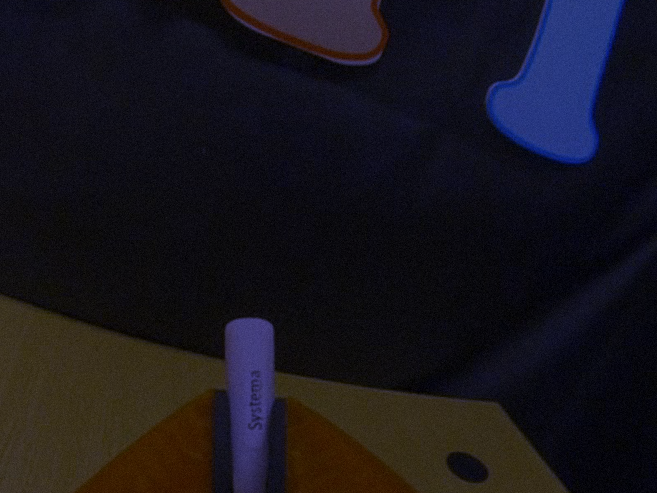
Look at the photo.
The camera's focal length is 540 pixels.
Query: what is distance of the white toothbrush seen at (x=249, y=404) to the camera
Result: 135 mm.
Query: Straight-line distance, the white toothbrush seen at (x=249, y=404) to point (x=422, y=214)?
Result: 427 mm.
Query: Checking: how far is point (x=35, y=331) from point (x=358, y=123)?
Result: 366 mm.
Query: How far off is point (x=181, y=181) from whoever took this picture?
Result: 440 mm.
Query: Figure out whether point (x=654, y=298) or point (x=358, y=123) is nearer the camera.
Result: Point (x=358, y=123).
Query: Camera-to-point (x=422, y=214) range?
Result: 537 mm.
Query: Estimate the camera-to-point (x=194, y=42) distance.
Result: 376 mm.
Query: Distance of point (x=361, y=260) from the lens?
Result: 547 mm.
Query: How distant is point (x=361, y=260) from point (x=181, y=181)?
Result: 210 mm.
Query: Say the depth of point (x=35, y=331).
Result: 426 mm.
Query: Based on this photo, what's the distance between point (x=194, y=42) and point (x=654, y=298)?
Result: 773 mm.
